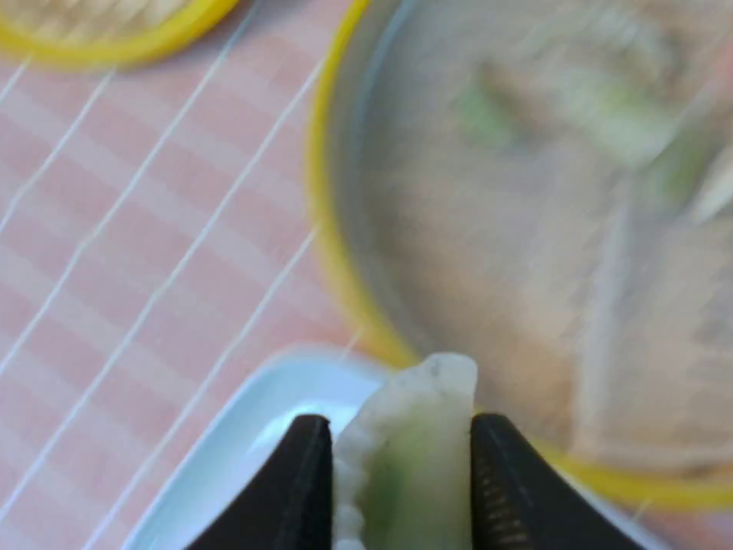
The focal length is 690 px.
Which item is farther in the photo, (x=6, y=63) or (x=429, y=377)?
(x=6, y=63)

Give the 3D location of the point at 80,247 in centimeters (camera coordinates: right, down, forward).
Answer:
(-14.6, -1.4, 35.7)

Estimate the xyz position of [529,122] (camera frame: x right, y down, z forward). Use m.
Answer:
(0.069, -0.064, 0.293)

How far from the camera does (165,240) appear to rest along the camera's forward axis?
349 millimetres

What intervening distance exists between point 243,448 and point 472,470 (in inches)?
8.96

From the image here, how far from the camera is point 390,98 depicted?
0.303 meters

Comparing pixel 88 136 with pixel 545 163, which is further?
pixel 88 136

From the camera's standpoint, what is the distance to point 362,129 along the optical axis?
29.8 cm

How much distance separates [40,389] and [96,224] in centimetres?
8.8

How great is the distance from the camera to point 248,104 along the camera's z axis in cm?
35.1

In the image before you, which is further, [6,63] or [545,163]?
[6,63]

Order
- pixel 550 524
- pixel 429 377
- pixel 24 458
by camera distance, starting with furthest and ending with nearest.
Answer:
pixel 24 458 → pixel 429 377 → pixel 550 524

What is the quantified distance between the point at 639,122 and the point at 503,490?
0.211 meters

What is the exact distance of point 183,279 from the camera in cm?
34.4

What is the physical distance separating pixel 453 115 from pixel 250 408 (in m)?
0.157

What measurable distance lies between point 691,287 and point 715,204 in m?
0.033

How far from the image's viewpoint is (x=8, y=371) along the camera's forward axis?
1.168 ft

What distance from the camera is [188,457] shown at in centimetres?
31.1

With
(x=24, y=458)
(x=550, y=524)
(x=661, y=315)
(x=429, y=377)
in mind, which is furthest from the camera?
(x=24, y=458)

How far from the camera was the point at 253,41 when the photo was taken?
0.356m

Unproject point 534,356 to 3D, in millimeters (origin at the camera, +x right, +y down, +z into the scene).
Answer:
(69, 33, 283)

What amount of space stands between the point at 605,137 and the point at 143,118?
228 millimetres

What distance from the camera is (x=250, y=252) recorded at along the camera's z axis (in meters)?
0.340
